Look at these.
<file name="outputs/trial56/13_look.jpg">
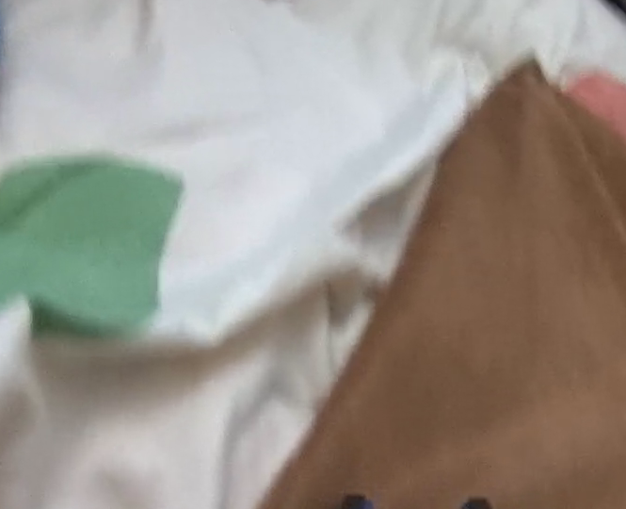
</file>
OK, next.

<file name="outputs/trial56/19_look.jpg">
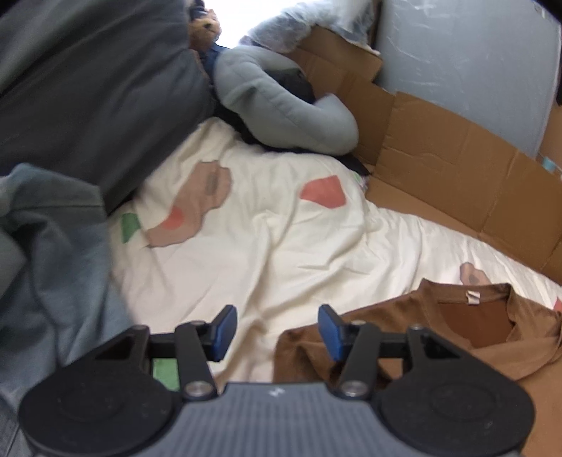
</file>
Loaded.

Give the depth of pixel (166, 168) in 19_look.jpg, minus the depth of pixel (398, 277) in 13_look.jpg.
14.1 cm.
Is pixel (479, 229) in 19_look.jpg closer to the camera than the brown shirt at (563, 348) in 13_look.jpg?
No.
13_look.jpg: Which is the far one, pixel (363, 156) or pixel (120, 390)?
Pixel (363, 156).
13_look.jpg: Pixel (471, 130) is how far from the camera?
Roughly 25.2 cm.
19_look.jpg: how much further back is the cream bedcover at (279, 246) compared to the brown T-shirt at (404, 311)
Roughly 5.2 cm.
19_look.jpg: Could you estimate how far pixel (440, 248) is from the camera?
Roughly 37.1 cm.
